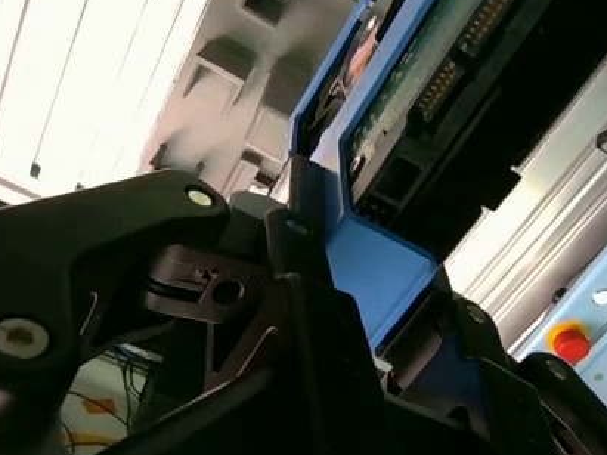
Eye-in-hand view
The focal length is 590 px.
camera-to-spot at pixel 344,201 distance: 13 cm
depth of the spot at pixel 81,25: 45 cm
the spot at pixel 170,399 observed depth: 123 cm
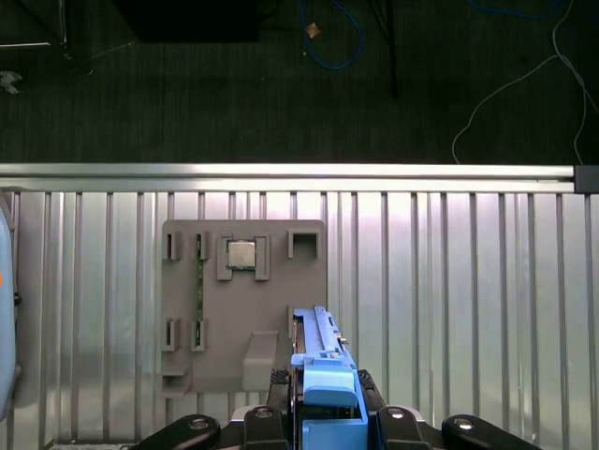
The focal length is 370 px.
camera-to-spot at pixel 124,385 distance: 47 cm
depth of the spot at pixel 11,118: 127 cm
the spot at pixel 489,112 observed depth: 134 cm
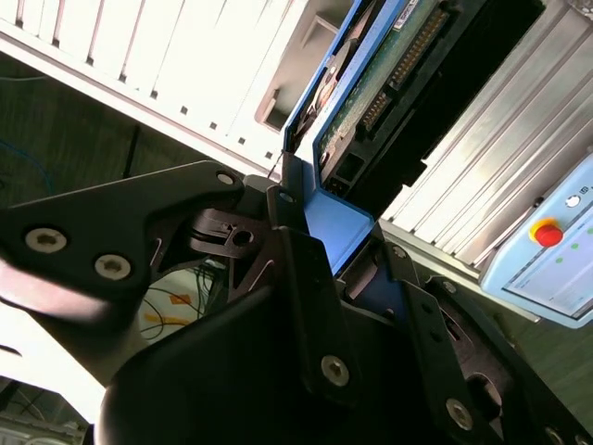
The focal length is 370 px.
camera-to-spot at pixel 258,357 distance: 7 cm
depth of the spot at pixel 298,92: 43 cm
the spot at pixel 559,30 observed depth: 40 cm
